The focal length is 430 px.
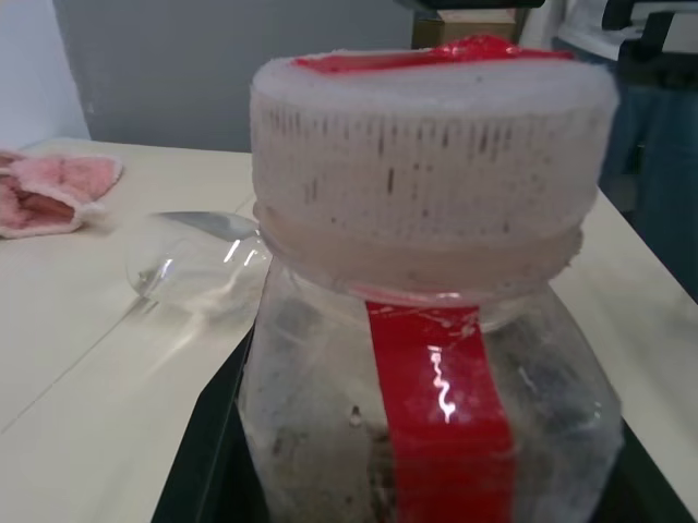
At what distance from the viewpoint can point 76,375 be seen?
0.25 metres

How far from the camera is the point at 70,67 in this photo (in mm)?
710

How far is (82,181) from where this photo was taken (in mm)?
431

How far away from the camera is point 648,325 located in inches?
11.95

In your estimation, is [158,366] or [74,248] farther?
[74,248]

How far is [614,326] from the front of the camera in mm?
302

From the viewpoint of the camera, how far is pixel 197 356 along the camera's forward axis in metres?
0.27

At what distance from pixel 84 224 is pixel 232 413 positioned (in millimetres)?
441

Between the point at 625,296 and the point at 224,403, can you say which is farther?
the point at 625,296

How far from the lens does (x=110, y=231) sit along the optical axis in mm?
412

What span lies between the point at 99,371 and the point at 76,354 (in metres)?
0.03

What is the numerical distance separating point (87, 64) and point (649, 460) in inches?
34.50

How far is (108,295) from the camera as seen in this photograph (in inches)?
12.53

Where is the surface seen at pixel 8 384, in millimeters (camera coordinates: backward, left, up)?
(-243, 197, -70)

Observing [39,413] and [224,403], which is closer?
[224,403]

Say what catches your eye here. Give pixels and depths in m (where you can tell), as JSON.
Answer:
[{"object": "pink cloth", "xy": [49, 193], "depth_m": 0.390}, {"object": "wine glass", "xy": [197, 260]}]

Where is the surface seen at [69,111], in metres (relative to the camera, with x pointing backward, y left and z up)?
(-0.723, 0.479, 0.258)

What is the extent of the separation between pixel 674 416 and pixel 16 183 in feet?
1.79
